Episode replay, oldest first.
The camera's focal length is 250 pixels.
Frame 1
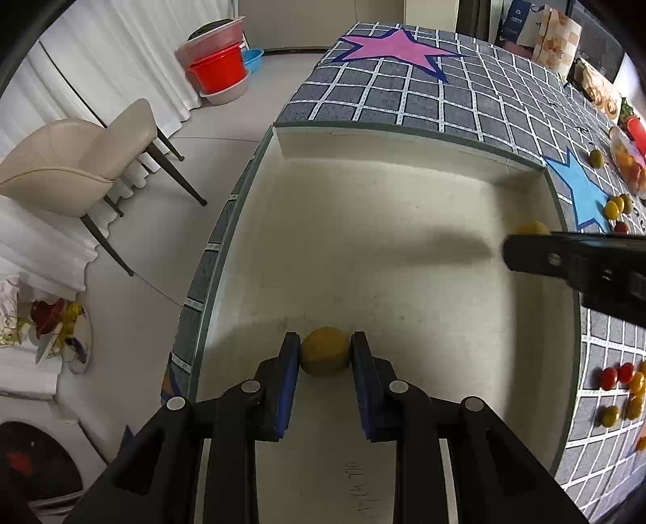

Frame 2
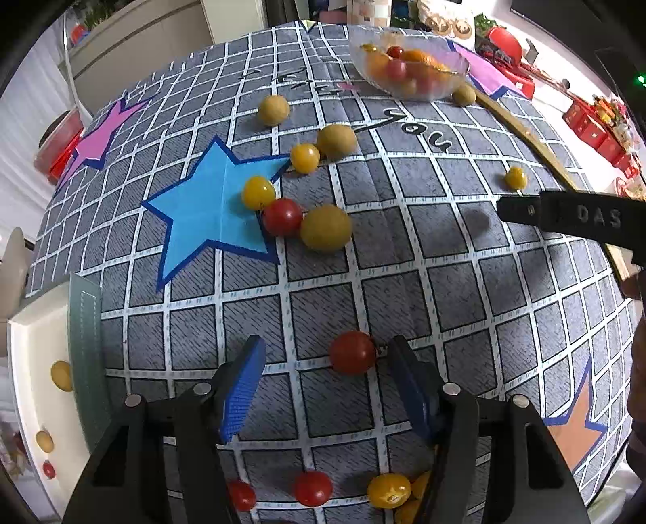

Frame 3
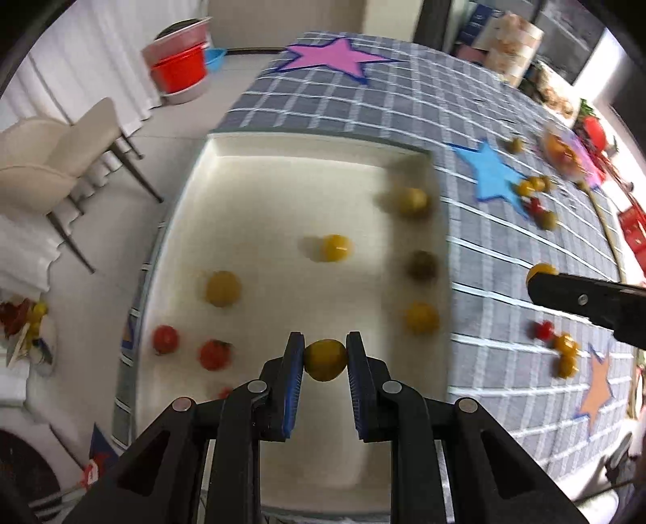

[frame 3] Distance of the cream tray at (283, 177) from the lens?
0.211 metres.
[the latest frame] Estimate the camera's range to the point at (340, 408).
0.154 metres.
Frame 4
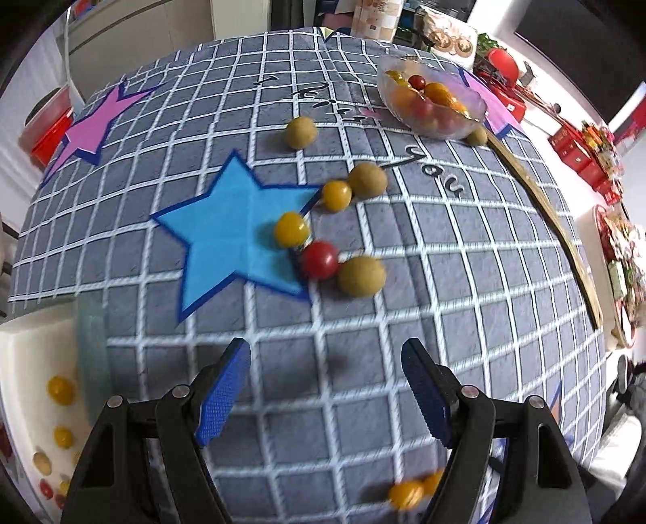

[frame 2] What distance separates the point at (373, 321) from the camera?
0.128 metres.
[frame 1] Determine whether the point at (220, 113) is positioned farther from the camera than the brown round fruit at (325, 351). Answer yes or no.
Yes.
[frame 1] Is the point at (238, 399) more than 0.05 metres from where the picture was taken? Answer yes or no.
Yes.
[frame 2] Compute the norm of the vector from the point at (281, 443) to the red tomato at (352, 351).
0.065 metres.
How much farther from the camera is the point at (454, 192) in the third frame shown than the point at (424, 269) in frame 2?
0.084 metres.
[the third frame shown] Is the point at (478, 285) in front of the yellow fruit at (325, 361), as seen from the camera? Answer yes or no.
No.
